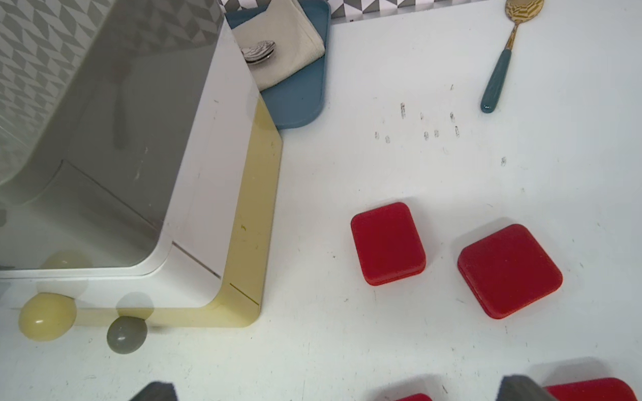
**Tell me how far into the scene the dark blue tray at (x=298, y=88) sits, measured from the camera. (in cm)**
42.1

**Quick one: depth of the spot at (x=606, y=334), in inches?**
9.9

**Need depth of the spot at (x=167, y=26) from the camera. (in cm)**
18.7

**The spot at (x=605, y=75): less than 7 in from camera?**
nope

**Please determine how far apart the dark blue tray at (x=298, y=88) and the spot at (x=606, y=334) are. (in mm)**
362

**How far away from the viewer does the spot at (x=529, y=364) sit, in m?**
0.251

